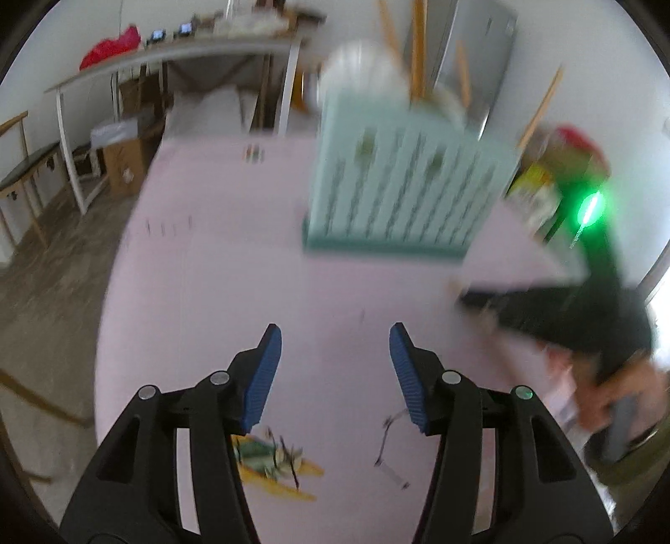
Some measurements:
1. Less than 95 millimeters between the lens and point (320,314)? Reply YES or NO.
NO
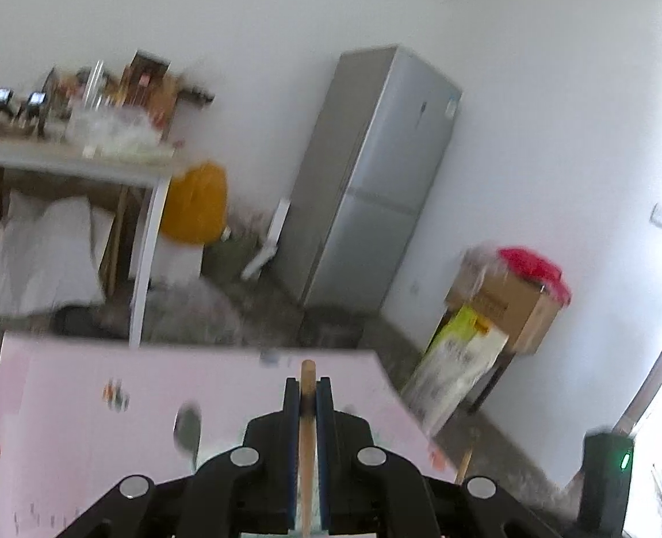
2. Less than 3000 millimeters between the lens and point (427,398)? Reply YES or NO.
YES
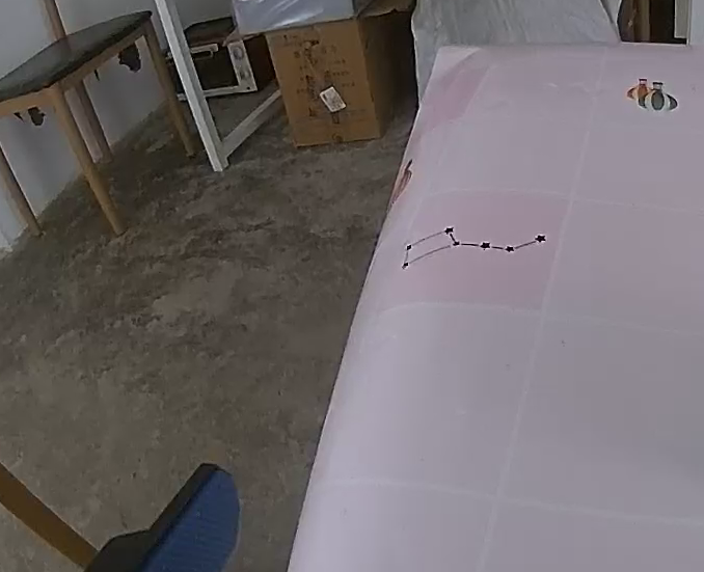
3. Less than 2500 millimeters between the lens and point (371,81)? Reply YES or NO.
YES
